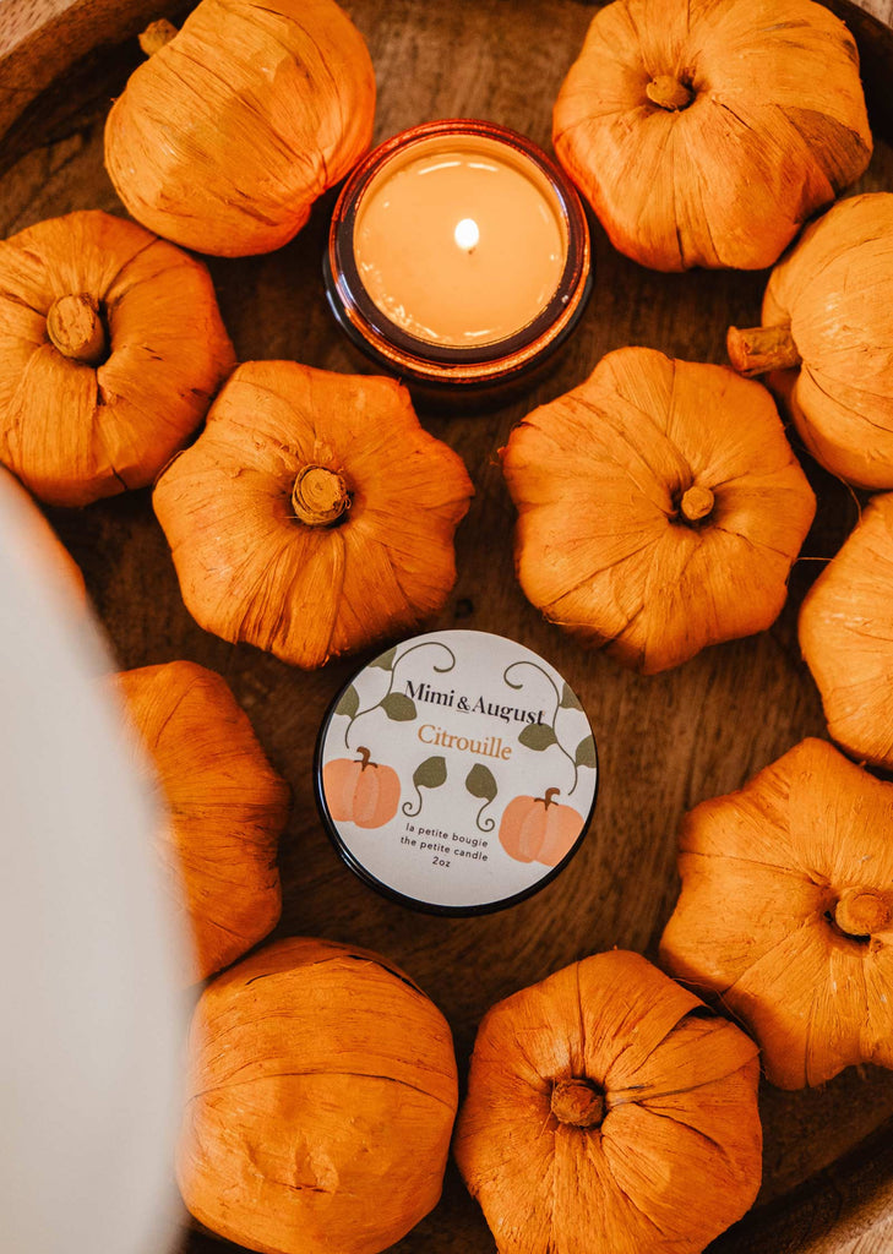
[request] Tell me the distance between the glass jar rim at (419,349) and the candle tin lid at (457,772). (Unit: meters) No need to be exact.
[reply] ~0.08 m.
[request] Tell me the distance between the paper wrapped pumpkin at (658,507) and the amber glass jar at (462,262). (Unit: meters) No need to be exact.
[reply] ~0.07 m.
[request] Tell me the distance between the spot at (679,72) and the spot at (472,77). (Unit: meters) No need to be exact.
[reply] ~0.05 m.
